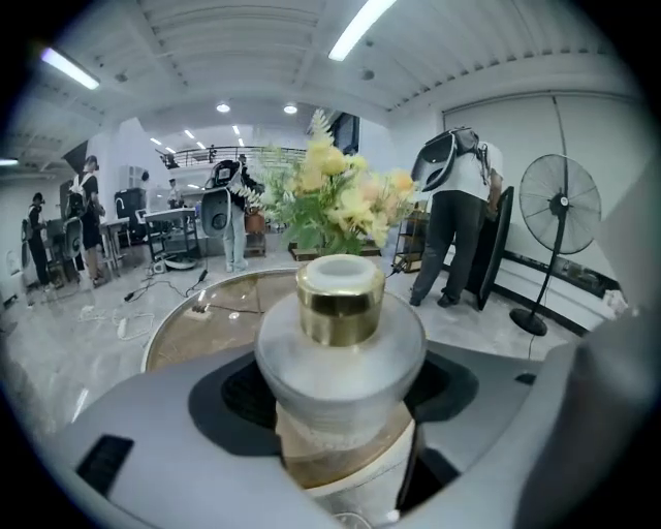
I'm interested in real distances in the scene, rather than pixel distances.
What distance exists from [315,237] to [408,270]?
1916mm

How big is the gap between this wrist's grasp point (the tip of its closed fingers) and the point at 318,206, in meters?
0.139

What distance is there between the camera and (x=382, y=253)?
251.4 centimetres

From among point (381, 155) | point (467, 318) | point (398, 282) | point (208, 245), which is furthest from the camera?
point (381, 155)

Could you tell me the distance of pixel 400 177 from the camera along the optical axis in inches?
7.97

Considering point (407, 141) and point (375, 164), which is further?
point (375, 164)

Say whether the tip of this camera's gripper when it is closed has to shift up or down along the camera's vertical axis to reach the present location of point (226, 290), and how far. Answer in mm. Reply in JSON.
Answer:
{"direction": "down", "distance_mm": 37}

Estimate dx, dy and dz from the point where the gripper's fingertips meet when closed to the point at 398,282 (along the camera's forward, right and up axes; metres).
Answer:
(1.498, 0.705, -0.156)

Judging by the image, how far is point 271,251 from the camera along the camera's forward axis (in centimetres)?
249.5

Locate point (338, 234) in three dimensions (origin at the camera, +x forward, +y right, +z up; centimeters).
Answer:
(19.3, 0.7, 3.7)

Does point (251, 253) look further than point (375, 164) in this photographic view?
No

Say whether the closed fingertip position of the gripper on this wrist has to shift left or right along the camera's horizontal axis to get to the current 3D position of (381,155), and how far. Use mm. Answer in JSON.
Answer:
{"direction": "right", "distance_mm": 1069}

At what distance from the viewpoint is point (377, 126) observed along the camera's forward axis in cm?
278.5

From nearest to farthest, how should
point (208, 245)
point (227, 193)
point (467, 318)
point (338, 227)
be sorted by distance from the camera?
1. point (338, 227)
2. point (467, 318)
3. point (227, 193)
4. point (208, 245)

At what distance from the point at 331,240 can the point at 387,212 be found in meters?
0.082

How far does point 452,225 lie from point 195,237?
3090mm

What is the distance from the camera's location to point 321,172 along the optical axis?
14.7 cm

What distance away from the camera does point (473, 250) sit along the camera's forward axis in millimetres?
881

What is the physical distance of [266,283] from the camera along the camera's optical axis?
551mm

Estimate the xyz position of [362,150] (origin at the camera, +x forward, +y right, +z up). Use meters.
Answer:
(3.495, 0.770, 2.942)

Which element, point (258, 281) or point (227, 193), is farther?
point (227, 193)

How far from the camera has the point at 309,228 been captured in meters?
0.189

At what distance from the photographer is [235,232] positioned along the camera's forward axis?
147.3 cm

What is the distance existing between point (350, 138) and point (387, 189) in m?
5.871

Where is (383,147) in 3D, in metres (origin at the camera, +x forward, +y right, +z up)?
(2.810, 1.104, 2.503)

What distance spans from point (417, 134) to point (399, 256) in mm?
2191

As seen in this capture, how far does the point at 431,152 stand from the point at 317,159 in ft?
3.891
